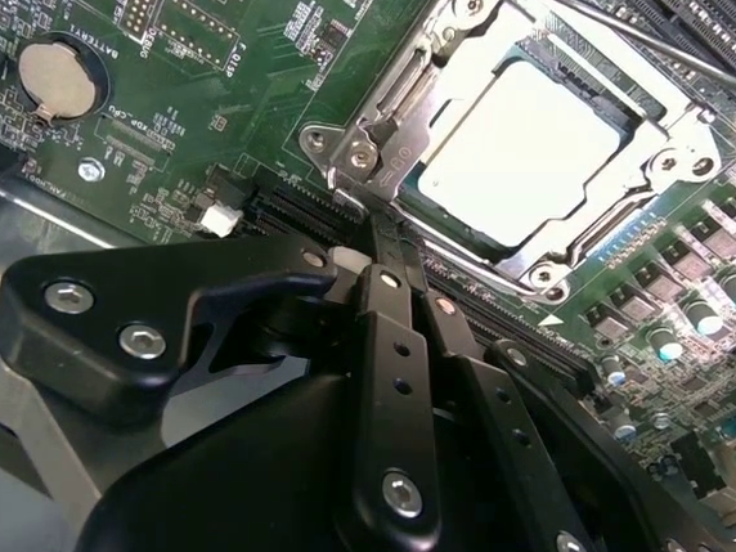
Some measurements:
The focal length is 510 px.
Q: I need the actual distance from the cover at (660,160) to the point at (685,544), not the on-screen one.
Options: 19.2 centimetres | 9.8 centimetres
A: 9.8 centimetres
Q: From this vantage point, how far off is the cover at (660,160)?
Options: 7.3 centimetres | 13.9 centimetres
A: 13.9 centimetres
Q: ok so the point at (605,314) and the cpu at (519,147), which one is further away from the camera in this shot
Options: the point at (605,314) | the cpu at (519,147)
A: the point at (605,314)
Q: Would the point at (591,200) be more than 20 centimetres from the camera in this shot?
Options: No | Yes
A: No
